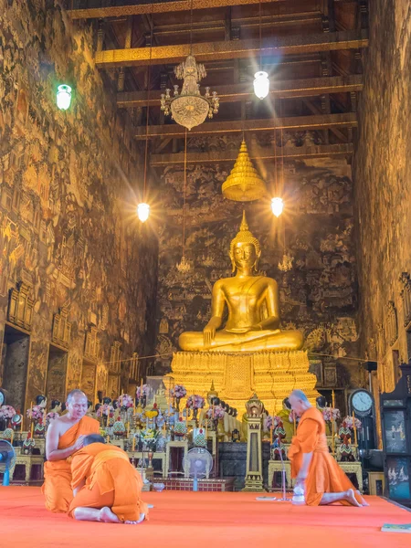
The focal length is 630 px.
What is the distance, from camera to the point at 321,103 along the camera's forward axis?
13508 mm

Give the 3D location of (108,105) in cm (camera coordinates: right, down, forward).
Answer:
(-172, -298, 1104)

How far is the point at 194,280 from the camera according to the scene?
554 inches

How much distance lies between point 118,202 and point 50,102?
3341 millimetres

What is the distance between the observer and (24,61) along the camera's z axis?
24.7 ft

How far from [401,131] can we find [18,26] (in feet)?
15.3

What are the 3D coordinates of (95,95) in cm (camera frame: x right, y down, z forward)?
(-182, -296, 1035)

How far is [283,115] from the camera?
551 inches

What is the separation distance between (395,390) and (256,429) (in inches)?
55.1

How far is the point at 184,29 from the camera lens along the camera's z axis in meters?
12.1

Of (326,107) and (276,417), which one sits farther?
(326,107)

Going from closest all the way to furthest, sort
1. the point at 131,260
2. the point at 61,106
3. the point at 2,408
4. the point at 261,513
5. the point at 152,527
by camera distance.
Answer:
the point at 152,527
the point at 261,513
the point at 2,408
the point at 61,106
the point at 131,260

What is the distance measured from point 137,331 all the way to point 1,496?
328 inches

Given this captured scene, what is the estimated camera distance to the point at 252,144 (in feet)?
46.6

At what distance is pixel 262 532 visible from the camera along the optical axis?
2568 millimetres

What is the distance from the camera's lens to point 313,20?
11812mm

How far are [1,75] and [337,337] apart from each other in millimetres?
8795

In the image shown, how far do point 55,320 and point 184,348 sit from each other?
2.63 m

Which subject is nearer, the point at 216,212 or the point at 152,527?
the point at 152,527

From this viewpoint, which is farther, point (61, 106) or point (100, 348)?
point (100, 348)

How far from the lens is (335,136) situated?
46.1 feet

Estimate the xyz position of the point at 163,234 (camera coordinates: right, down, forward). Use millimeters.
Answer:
(-959, -917, 14430)

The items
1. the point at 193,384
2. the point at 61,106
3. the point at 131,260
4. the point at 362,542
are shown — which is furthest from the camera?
the point at 131,260
